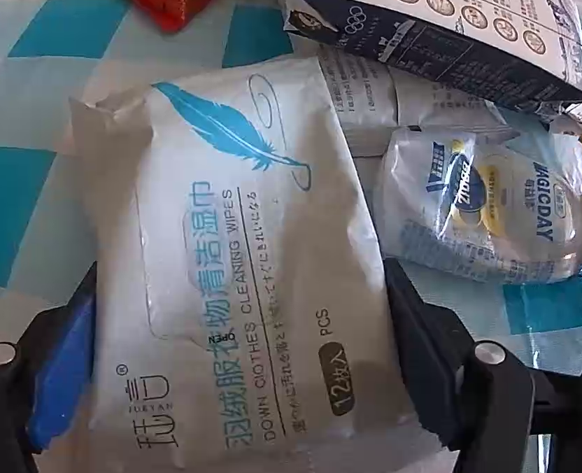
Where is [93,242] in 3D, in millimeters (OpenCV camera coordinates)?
(-65, 4, 131)

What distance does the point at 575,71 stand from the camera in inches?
5.49

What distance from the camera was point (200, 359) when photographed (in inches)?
3.84

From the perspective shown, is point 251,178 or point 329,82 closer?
point 251,178

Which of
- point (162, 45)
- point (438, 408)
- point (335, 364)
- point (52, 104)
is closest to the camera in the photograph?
point (438, 408)

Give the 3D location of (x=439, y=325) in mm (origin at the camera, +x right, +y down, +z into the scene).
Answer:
(33, 20, 90)

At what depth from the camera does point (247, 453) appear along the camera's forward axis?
93 mm

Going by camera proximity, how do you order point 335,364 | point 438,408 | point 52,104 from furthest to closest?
point 52,104, point 335,364, point 438,408

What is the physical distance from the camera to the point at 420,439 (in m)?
0.098

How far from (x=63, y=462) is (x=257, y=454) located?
0.186 feet

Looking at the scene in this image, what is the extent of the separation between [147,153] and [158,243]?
0.026 m

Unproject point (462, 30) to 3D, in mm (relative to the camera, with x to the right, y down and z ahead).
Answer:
(62, -69, 130)

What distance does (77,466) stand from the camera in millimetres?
96

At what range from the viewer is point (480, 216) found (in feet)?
0.447

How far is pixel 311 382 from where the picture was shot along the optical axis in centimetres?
9.8

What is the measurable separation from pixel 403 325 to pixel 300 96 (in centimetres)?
7.8

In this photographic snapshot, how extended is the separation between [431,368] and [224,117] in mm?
88

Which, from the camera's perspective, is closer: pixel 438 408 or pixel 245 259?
pixel 438 408

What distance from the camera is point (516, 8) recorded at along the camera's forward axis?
14.0 cm

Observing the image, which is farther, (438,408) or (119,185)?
(119,185)

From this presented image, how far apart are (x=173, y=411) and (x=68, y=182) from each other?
0.093 meters

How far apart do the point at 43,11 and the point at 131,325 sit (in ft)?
0.649

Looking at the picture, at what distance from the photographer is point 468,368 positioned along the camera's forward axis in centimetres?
7.7
